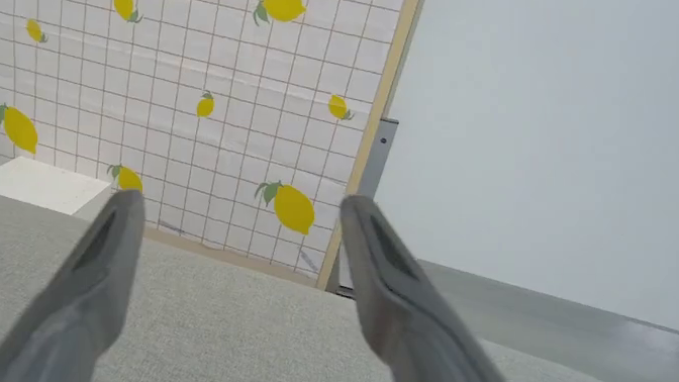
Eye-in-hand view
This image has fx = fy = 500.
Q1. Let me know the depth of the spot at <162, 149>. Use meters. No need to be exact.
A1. ~0.92 m

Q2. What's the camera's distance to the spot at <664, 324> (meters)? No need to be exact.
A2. ~1.22 m

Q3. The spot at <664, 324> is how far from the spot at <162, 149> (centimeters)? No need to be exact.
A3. ~111 cm

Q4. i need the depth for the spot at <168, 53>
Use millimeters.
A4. ~845 mm

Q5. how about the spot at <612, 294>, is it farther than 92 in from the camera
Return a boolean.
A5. false

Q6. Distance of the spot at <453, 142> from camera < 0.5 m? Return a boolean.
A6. false

